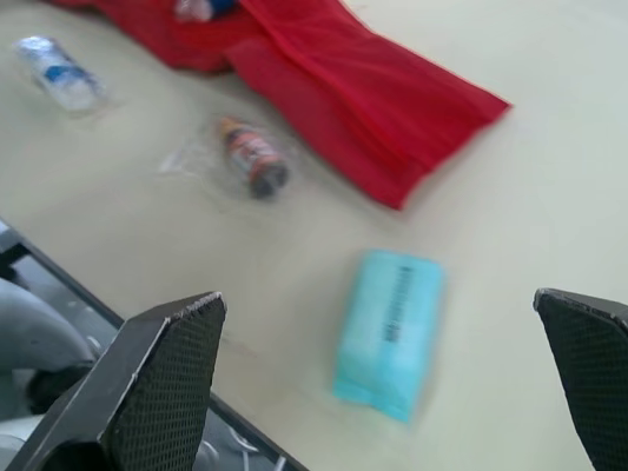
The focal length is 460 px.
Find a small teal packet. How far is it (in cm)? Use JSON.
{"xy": [385, 346], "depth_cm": 22.1}
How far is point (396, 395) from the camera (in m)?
0.219
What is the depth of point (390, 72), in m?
0.369
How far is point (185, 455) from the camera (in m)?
0.076
